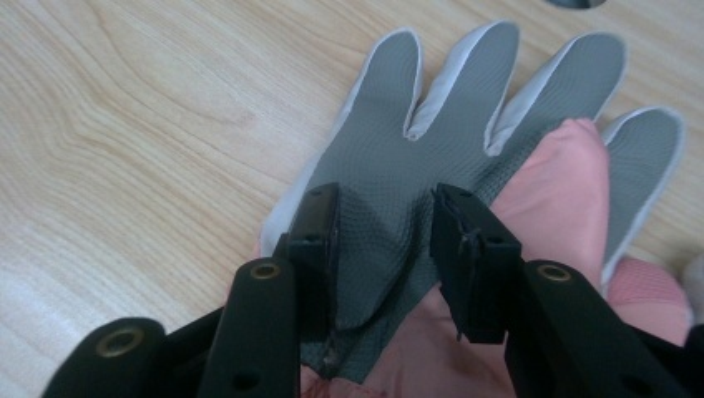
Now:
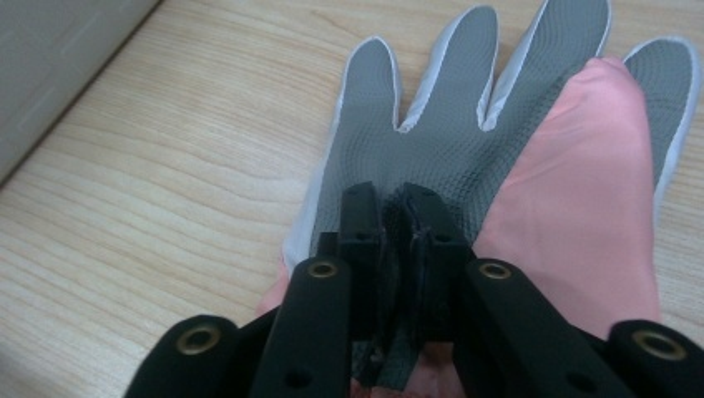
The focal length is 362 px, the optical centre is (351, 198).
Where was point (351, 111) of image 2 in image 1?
moved
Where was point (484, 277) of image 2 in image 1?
on the gripper
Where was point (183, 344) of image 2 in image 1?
on the gripper
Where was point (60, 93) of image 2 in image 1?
out of view
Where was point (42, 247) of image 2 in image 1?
out of view
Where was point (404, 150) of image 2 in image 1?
moved
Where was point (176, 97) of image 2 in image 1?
out of view
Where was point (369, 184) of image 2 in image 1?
moved
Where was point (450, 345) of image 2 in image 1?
on the gripper
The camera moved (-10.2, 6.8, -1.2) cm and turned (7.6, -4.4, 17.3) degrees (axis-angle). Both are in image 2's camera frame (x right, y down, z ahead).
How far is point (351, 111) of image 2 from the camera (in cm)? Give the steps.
Same point in image 1: it moved, so can't triangulate
Depth: about 11.5 cm
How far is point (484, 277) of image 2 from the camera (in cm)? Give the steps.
Same point in image 1: it moves with the camera, so can't triangulate
Depth: about 6.7 cm
